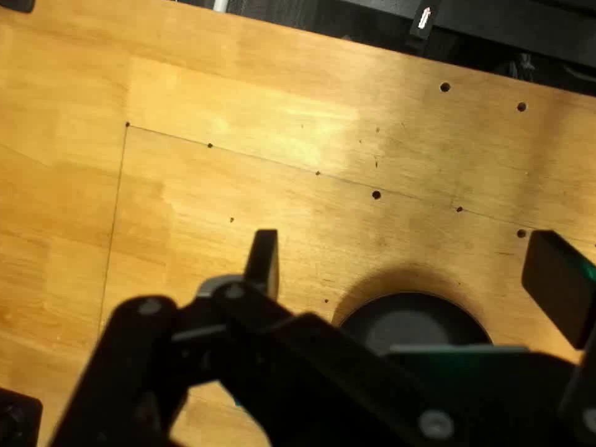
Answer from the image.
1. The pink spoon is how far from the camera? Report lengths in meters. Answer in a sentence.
This photo doesn't show any pink spoon.
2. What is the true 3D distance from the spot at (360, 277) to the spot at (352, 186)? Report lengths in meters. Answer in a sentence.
I'd say 0.112 m.
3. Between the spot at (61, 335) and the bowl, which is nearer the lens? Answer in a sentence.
The bowl sits closer.
